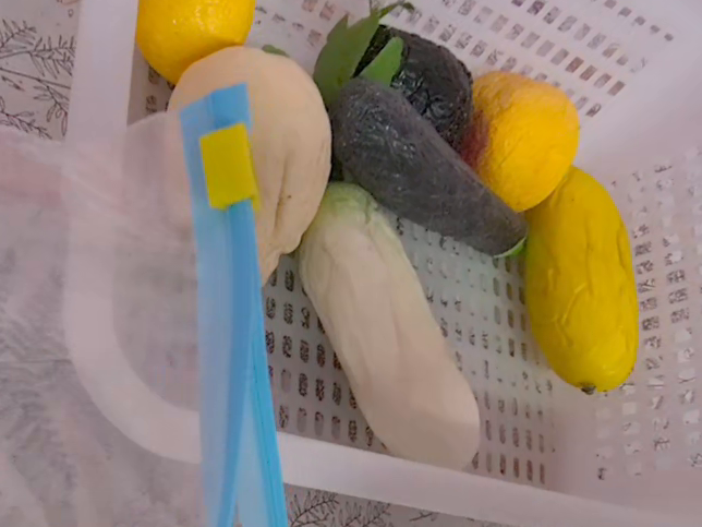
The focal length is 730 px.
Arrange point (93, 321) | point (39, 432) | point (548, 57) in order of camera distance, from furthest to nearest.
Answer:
point (548, 57) > point (39, 432) > point (93, 321)

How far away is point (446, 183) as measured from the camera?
0.36 m

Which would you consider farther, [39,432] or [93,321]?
[39,432]

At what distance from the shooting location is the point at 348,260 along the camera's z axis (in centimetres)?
34.1

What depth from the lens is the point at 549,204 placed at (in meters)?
0.45

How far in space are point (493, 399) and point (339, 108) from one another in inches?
6.87

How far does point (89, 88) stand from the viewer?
21.8 cm

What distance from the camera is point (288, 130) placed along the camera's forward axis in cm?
30.4

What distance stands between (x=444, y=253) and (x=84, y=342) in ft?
0.91

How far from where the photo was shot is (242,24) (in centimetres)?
34.1

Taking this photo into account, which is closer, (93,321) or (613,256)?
(93,321)

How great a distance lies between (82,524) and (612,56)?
1.176 ft

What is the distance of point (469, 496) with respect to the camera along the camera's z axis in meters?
0.24

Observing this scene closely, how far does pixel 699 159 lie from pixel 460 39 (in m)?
0.14

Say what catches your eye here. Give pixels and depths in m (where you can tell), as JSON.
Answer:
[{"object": "zipper", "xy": [220, 433]}, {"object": "basket", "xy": [416, 482], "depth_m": 0.235}]

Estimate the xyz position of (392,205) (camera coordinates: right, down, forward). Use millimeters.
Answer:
(15, -22, 367)

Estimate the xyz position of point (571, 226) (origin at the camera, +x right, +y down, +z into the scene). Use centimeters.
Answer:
(11.1, -1.3, 43.8)

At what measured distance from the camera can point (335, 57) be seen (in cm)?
37.6
